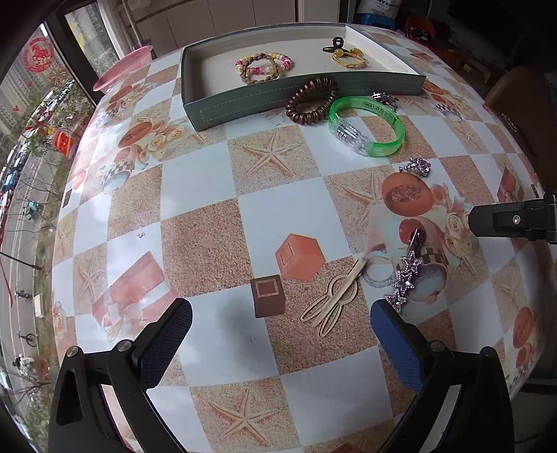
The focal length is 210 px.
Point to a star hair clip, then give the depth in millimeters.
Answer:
(406, 277), 125 millimeters

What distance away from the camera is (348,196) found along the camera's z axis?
153 mm

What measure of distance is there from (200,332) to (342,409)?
109 mm

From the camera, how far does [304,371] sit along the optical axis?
117 mm

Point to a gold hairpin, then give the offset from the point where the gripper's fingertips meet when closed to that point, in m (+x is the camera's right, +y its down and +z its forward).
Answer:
(334, 300), offset (0.035, 0.005, 0.000)

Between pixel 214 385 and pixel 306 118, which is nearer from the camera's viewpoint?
pixel 214 385

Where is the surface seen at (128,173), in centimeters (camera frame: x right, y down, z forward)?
(-15.8, -6.7, 17.6)

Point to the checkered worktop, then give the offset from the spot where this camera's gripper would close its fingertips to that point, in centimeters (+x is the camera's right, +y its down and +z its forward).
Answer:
(195, 188), offset (-6.9, -7.5, 3.1)

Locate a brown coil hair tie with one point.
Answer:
(312,101)

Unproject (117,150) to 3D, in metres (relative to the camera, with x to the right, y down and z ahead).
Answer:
(-0.201, -0.109, 0.191)

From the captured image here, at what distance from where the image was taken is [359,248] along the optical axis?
5.53 inches

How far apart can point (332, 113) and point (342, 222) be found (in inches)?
3.99

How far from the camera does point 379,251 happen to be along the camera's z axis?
0.14m

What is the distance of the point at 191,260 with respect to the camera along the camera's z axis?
0.14 m

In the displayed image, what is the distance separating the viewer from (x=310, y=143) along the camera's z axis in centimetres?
17.1

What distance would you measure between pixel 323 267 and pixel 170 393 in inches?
5.79

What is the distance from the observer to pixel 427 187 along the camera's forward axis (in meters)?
0.15

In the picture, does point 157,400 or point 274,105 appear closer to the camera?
point 157,400

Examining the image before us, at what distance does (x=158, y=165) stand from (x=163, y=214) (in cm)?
5.9

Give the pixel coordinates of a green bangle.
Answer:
(367, 127)

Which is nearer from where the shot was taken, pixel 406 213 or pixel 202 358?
pixel 202 358

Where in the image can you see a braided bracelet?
(264,67)

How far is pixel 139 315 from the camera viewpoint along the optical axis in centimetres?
13.1
